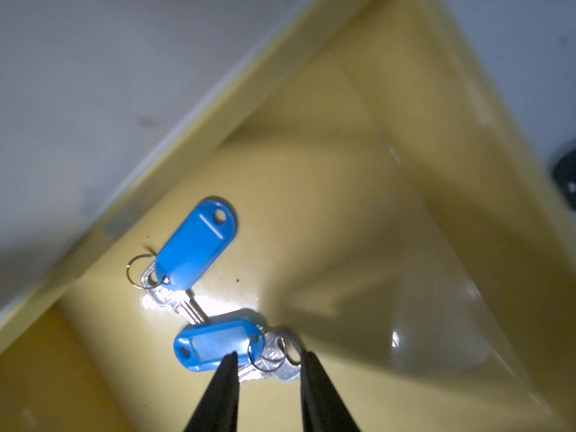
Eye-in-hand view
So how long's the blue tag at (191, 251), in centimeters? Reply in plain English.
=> 5.4 cm end to end.
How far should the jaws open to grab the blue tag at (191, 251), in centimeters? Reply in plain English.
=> It measures about 2.4 cm.
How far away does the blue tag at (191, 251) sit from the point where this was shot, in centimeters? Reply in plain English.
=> Estimated at 12.0 cm.
